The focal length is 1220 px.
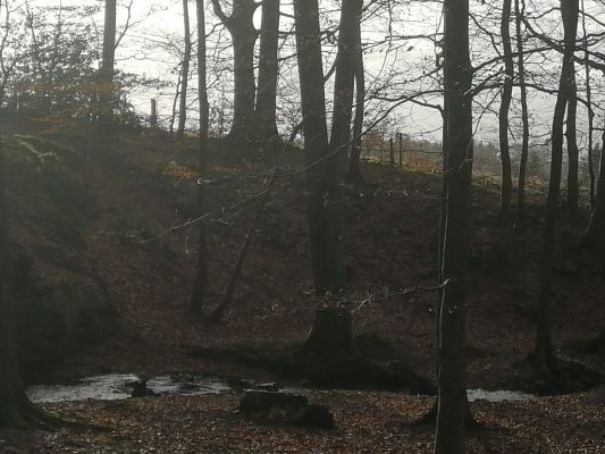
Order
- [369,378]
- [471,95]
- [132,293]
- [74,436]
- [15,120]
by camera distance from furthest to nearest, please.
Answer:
[15,120]
[132,293]
[369,378]
[74,436]
[471,95]

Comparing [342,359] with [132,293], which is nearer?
[342,359]

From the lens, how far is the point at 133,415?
12.7 metres

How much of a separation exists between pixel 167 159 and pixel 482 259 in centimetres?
734

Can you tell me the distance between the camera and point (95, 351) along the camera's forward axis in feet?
59.4

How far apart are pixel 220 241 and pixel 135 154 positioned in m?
4.98

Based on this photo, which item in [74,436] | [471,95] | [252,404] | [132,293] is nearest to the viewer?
[471,95]

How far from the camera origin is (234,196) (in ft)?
81.3

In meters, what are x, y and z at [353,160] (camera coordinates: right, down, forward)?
(1.03, -1.32, 24.25)

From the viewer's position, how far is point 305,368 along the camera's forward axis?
17.3 m

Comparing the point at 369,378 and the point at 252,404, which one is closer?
the point at 252,404

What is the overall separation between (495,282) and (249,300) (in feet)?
18.9

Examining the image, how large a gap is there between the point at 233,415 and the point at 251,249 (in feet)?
39.5

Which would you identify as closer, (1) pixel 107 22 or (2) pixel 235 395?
(2) pixel 235 395

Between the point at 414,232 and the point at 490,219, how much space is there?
2.36 meters

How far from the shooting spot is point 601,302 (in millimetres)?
25085

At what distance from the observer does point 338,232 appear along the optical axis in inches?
695

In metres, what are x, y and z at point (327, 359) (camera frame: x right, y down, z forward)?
(0.37, 1.86, 17.23)

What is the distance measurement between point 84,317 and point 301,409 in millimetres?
7135

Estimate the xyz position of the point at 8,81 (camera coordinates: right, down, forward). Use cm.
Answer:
(-601, -300, 2560)

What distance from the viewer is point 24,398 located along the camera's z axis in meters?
11.1

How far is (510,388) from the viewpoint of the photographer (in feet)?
55.0

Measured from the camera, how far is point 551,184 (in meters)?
26.5
